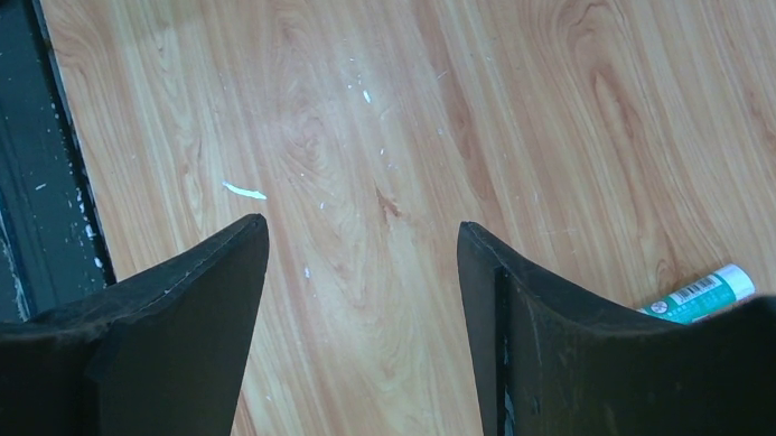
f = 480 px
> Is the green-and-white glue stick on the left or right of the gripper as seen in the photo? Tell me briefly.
From what I can see, right.
